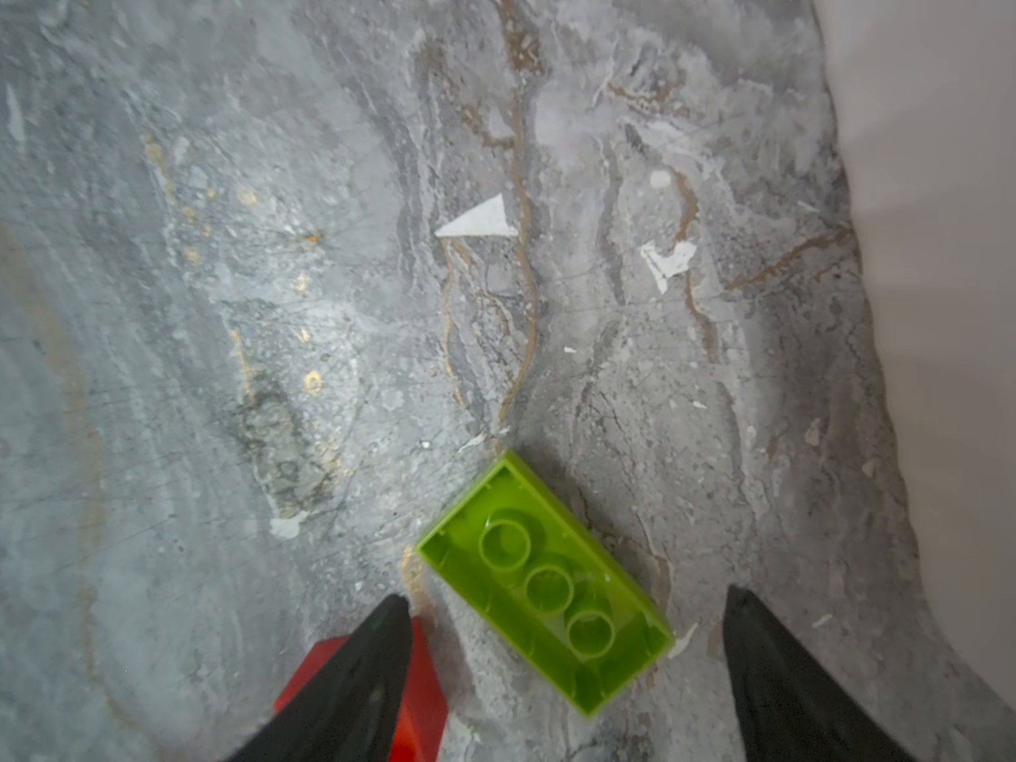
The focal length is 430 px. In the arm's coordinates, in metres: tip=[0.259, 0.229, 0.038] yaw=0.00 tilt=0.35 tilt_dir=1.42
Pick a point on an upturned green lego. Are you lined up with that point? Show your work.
Upturned green lego: at (544, 585)
Where the gripper would land: (570, 581)
Error right in the image: about -0.007 m
Error up in the image: about -0.002 m
Image right, in the arm's axes = (cos(yaw), sin(yaw)) = (cos(0.00), sin(0.00)) = (1.000, 0.000)
Image up, in the arm's axes = (-sin(yaw), cos(yaw)) = (0.000, 1.000)
Move = error right * image right + error up * image up = -0.007 * (1.000, 0.000) + (-0.002) * (0.000, 1.000) = (-0.007, -0.002) m
Target = tip + move = (0.259, 0.229) + (-0.007, -0.002) = (0.252, 0.227) m
Distance to move = sqrt((-0.007)^2 + (-0.002)^2) = 0.007 m
Lined up (within 0.02 m)? 0.007 < 0.02, so yes
